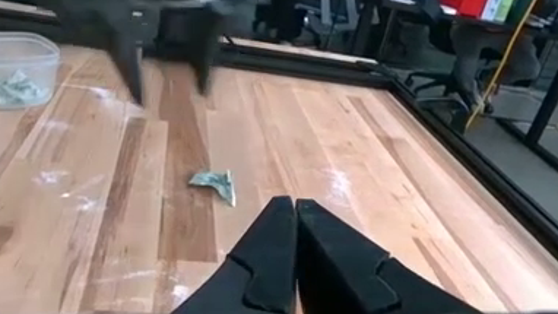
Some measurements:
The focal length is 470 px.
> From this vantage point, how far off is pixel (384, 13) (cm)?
247.3
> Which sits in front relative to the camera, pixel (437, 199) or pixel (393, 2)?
pixel (437, 199)
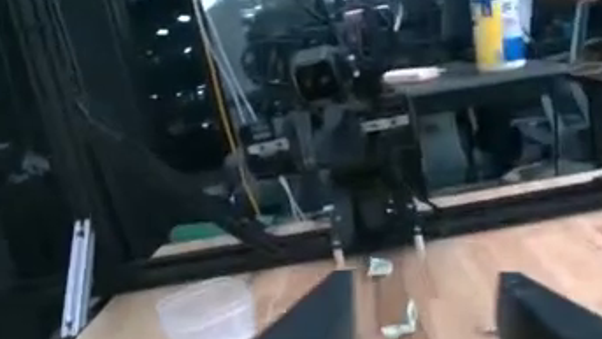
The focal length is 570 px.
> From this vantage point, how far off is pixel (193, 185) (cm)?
79.6
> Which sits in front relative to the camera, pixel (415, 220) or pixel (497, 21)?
pixel (415, 220)
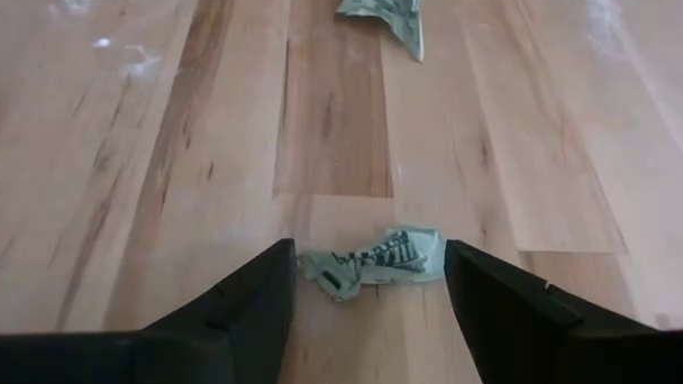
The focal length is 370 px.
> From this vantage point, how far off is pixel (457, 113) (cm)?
15.8
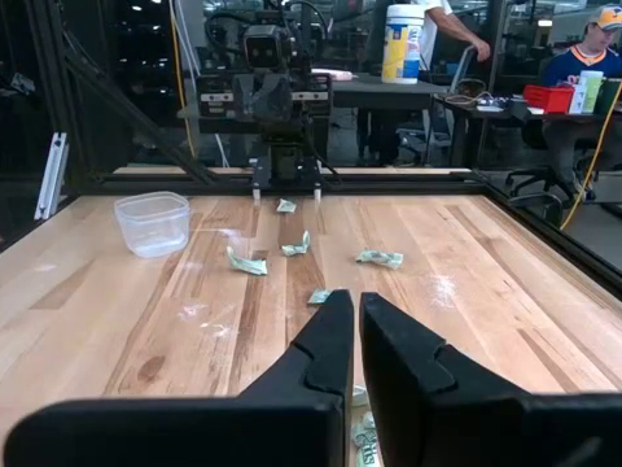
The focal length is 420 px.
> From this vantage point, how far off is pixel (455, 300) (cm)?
44.6
